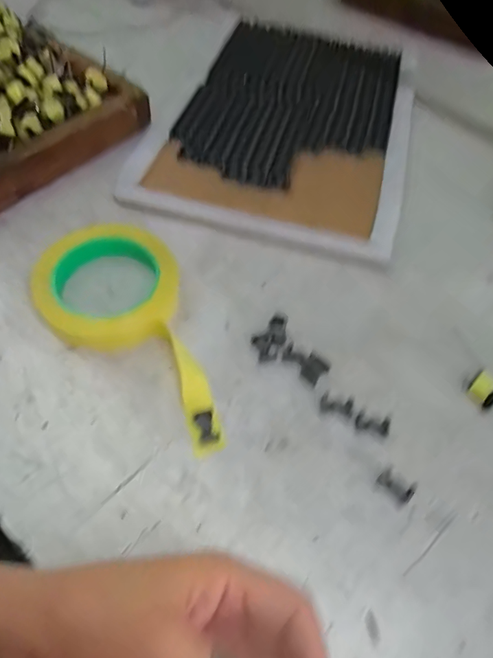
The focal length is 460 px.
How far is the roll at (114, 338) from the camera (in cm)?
34.0
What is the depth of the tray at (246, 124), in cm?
50.2
